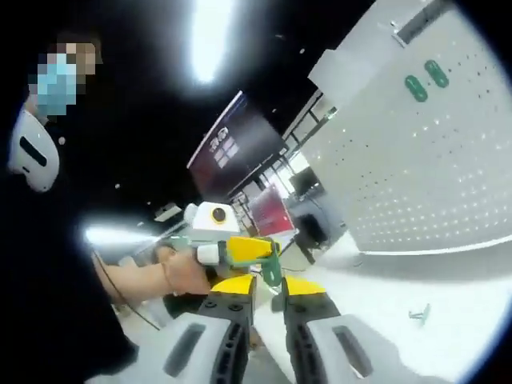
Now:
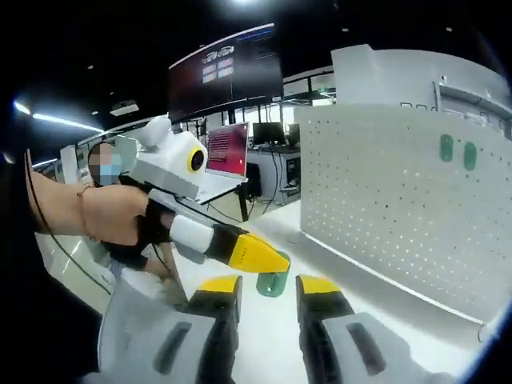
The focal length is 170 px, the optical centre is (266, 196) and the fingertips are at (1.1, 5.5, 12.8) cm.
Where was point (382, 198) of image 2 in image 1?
[412, 176]
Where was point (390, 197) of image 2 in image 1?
[417, 169]
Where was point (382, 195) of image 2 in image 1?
[410, 173]
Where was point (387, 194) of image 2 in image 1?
[414, 168]
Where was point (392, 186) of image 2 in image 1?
[413, 156]
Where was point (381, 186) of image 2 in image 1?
[405, 165]
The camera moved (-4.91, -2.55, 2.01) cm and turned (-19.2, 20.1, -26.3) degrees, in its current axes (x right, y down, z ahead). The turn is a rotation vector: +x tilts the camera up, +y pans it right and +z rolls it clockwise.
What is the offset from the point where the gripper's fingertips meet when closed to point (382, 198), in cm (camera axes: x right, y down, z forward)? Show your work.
In image 1: (412, 176)
Lens distortion: too large to triangulate
Depth ≈ 27.9 cm
Right of the camera ≈ 22.8 cm
Down from the camera ≈ 0.5 cm
From the fingertips = (right, down, depth) − fingertips = (22.8, 0.5, 27.9) − (1.1, 5.5, 12.8) = (21.7, -5.0, 15.1) cm
Between the fingers? no
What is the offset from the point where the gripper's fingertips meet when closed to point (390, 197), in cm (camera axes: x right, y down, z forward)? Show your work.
In image 1: (417, 169)
Lens distortion: too large to triangulate
Depth ≈ 26.3 cm
Right of the camera ≈ 23.7 cm
Down from the camera ≈ 0.1 cm
From the fingertips = (right, down, depth) − fingertips = (23.7, 0.1, 26.3) − (1.1, 5.5, 12.8) = (22.6, -5.4, 13.5) cm
Between the fingers? no
